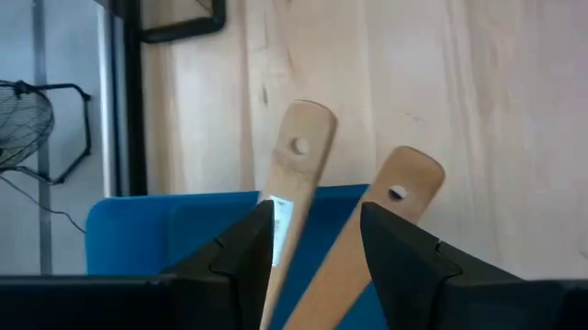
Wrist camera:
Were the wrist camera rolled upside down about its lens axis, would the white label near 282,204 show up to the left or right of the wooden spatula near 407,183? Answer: right
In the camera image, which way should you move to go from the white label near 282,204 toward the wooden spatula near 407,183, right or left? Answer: right
